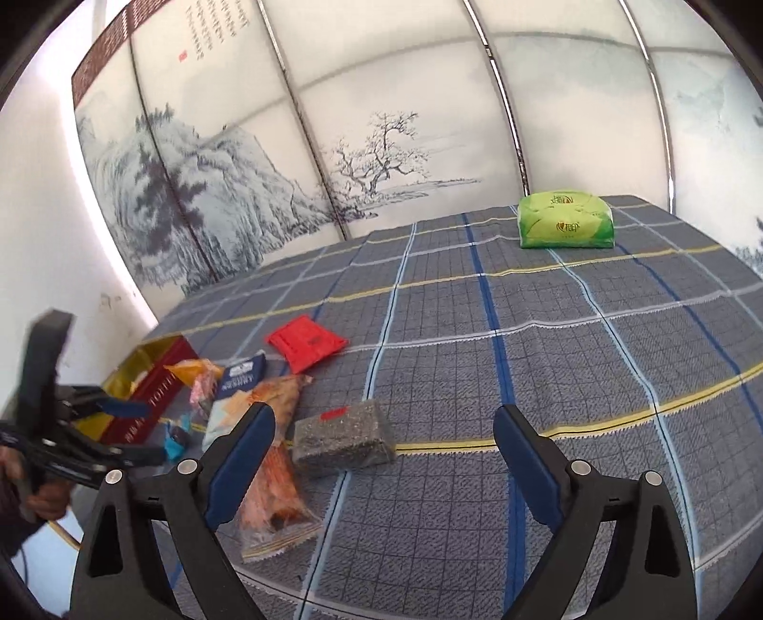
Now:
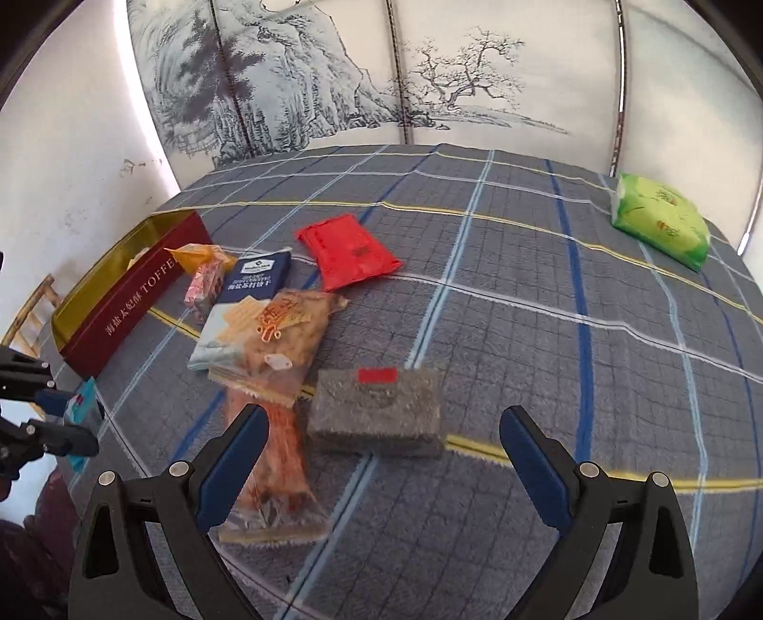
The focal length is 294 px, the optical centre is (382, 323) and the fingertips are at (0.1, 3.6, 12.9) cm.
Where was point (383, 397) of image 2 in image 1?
[338, 425]
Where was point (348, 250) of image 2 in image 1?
[306, 342]
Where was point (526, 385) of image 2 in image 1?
[451, 394]
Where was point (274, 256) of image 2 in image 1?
[252, 359]
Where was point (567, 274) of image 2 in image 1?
[480, 304]
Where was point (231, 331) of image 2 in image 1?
[230, 417]
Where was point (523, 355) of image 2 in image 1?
[446, 375]
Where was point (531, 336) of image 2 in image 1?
[453, 360]
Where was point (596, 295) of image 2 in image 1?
[507, 310]
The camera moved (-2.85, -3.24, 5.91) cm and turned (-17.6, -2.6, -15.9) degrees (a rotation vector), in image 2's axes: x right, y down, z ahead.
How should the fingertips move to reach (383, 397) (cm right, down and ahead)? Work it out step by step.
In image 1: (338, 425)
Lens distortion: small
Corrected for the turn = (338, 425) rotated by (17.6, 2.6, 15.9) degrees = (341, 319)
Parallax in y = 319 - 397 = -78 px
Pixels from centre = 319 - 323 = -4 px
Depth = (focal length * move down - pixels from centre * move ahead) / parallax = (294 * (-3.24) - (-4) * 5.91) / (-78) = (-952.56 - (-23.64)) / (-78) = -928.92 / (-78) = 11.9 cm
Right of the camera = (x - centre x) * depth / focal length = (383 - 382) * 11.9 / 294 = 0.0 cm
Down from the camera = (y - centre y) * depth / focal length = (397 - 323) * 11.9 / 294 = 3.0 cm
Offset = (right, down, depth) - fingertips = (0.0, 3.0, 11.9) - (0.1, 3.6, 12.9) = (-0.1, -0.6, -1.0) cm
Would closing now pinch that exact spot? yes
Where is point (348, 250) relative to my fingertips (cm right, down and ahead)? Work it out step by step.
In image 1: (306, 342)
Lens distortion: too large to triangulate
Estimated depth: about 23.0 cm
Right of the camera = (x - centre x) * depth / focal length = (348 - 382) * 23.0 / 294 = -2.7 cm
Down from the camera = (y - centre y) * depth / focal length = (250 - 323) * 23.0 / 294 = -5.7 cm
Offset = (right, down, depth) - fingertips = (-2.7, -5.7, 23.0) - (0.1, 3.6, 12.9) = (-2.8, -9.3, 10.1) cm
Would closing now pinch that exact spot? no
